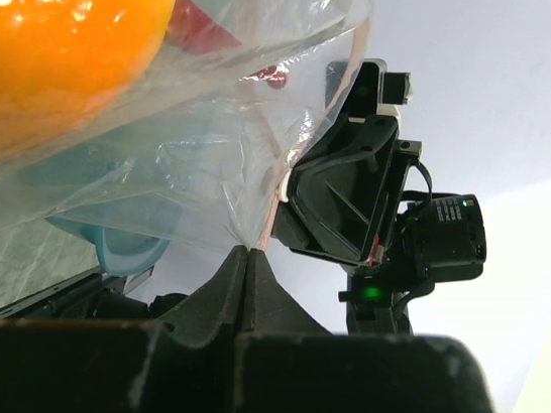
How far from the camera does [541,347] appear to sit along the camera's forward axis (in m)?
0.804

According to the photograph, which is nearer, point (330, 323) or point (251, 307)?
point (251, 307)

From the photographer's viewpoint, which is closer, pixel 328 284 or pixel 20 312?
pixel 20 312

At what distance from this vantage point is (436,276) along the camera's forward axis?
33.0 centimetres

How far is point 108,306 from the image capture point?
480mm

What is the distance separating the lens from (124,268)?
0.302m

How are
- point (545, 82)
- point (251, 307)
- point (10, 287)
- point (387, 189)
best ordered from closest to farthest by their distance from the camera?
point (251, 307) < point (387, 189) < point (10, 287) < point (545, 82)

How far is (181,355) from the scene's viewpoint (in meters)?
0.042

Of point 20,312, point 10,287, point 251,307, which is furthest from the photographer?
point 20,312

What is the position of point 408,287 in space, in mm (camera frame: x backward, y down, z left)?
(-334, 68, -112)

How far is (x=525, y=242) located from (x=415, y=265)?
59.9 cm

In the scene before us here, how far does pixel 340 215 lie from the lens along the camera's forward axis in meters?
0.232

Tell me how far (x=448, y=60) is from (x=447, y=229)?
1.964 ft

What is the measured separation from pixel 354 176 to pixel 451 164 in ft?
2.043

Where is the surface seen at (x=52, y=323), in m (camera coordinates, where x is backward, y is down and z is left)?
(-0.033, 0.010, 0.019)

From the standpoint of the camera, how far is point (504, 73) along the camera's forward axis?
30.54 inches

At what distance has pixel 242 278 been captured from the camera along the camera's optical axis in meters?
0.110

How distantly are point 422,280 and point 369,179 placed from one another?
127mm

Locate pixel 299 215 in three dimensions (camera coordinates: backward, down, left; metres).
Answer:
(-0.204, 0.004, -0.012)

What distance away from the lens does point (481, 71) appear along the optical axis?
0.777 meters

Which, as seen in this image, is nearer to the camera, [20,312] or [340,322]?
[20,312]

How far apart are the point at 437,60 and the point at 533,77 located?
18.7 centimetres

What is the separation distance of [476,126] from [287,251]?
1.469ft
